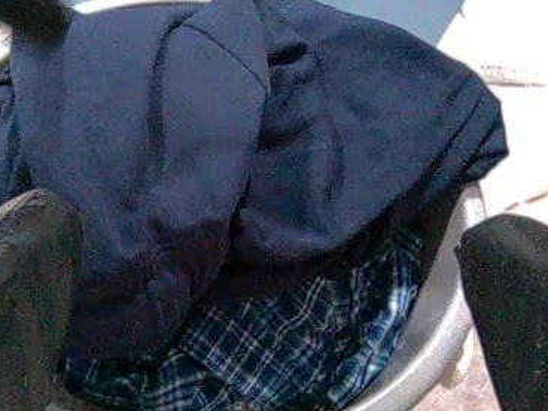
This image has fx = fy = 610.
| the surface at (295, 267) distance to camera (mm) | 319 |
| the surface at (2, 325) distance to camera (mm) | 66 |
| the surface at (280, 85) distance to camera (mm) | 331 |
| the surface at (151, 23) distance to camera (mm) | 333 |
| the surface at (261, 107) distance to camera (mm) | 303 |
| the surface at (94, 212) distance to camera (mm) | 251 |
